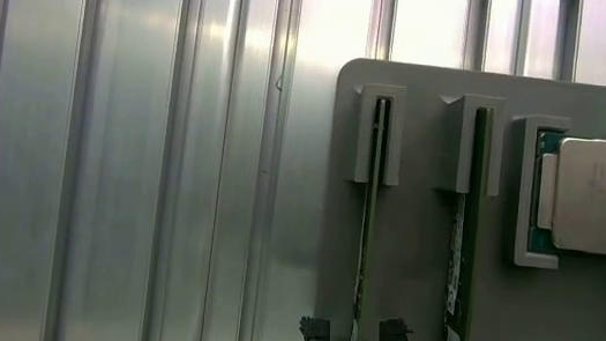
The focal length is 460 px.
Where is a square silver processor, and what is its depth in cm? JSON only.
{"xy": [601, 195], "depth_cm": 17.1}
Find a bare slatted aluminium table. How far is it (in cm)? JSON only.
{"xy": [139, 170], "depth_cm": 18.4}
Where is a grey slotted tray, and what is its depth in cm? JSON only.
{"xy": [414, 262], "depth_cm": 18.1}
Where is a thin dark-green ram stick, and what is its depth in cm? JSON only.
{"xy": [368, 228], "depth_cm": 15.7}
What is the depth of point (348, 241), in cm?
18.3
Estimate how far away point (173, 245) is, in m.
0.185
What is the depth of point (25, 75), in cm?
18.2
